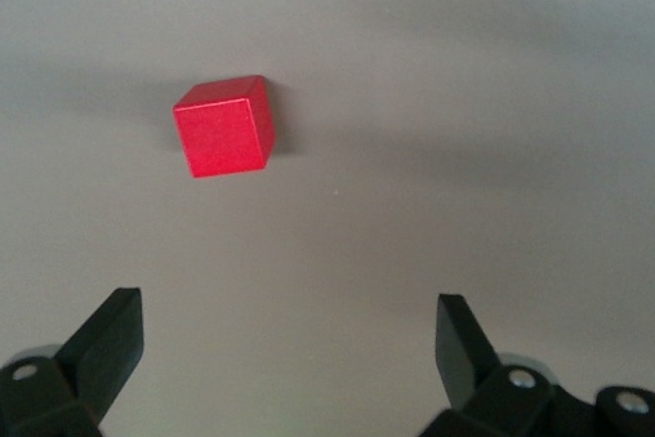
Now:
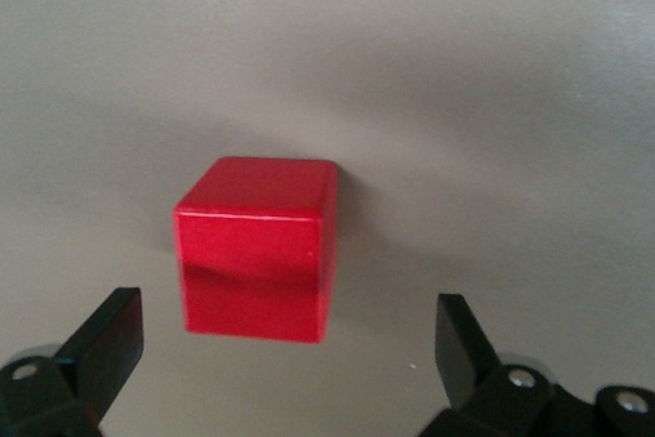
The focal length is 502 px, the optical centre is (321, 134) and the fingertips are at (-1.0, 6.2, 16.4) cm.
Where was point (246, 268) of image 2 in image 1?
[216, 132]
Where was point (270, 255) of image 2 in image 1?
[228, 122]
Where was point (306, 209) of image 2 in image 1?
[244, 95]
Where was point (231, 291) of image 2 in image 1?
[210, 146]
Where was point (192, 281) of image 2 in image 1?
[188, 146]
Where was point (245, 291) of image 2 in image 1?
[218, 145]
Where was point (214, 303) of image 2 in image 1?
[202, 155]
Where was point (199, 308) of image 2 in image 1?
[196, 160]
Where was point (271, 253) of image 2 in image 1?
[229, 120]
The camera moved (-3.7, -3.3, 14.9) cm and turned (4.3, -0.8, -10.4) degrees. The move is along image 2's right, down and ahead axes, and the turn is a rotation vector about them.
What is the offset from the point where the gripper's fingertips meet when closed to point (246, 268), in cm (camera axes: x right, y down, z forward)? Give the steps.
Match in image 1: (216, 132)
Lens distortion: small
Corrected for the turn = (216, 132) rotated by (-4.3, 0.8, 10.4) degrees = (222, 151)
Disparity in y = 151 - 268 = -117 px
Pixels from centre = 151 - 134 = 17 px
Depth = (focal length · move down - pixels from centre · move ahead) / disparity = (502 · (-3.3) - 17 · 14.9) / (-117) = (-1656.6 - 253.3) / (-117) = -1909.9 / (-117) = 16.3 cm
Right of the camera = (x - centre x) · depth / focal length = (246 - 321) · 16.3 / 502 = -2.4 cm
Down from the camera = (y - centre y) · depth / focal length = (268 - 134) · 16.3 / 502 = 4.4 cm
Offset = (right, down, depth) - fingertips = (-2.4, 4.4, 16.3) - (-1.0, 6.2, 16.4) = (-1.4, -1.8, -0.1) cm
Between the fingers? no
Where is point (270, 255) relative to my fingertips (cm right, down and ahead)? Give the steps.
Match in image 1: (228, 122)
Lens distortion: small
Corrected for the turn = (228, 122) rotated by (-4.3, 0.8, 10.4) degrees = (235, 144)
Disparity in y = 144 - 255 = -111 px
Pixels from centre = 144 - 134 = 10 px
Depth = (focal length · move down - pixels from centre · move ahead) / disparity = (502 · (-3.3) - 10 · 14.9) / (-111) = (-1656.6 - 149) / (-111) = -1805.6 / (-111) = 16.3 cm
Right of the camera = (x - centre x) · depth / focal length = (270 - 321) · 16.3 / 502 = -1.7 cm
Down from the camera = (y - centre y) · depth / focal length = (255 - 134) · 16.3 / 502 = 3.9 cm
Offset = (right, down, depth) - fingertips = (-1.7, 3.9, 16.3) - (-1.0, 6.2, 16.4) = (-0.7, -2.3, -0.1) cm
Between the fingers? no
